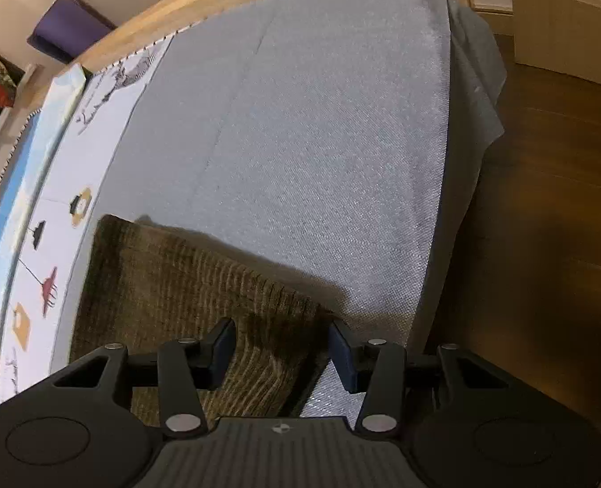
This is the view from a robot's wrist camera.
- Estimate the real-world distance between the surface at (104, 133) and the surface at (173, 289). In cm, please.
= 36.7
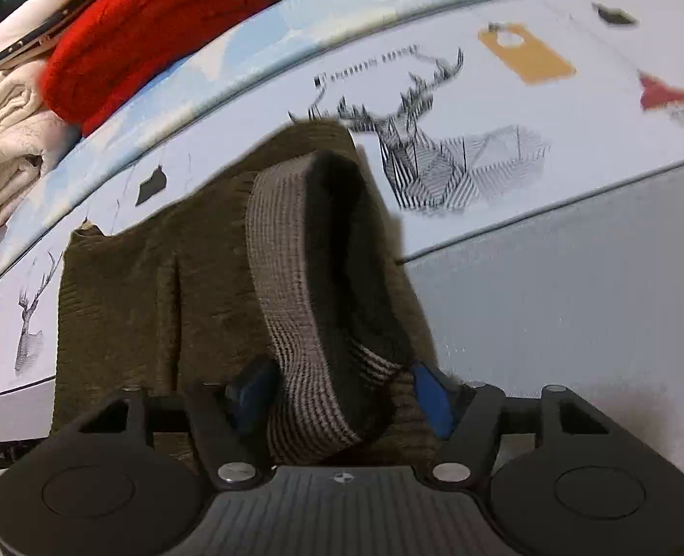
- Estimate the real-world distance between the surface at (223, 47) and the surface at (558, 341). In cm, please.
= 66.3
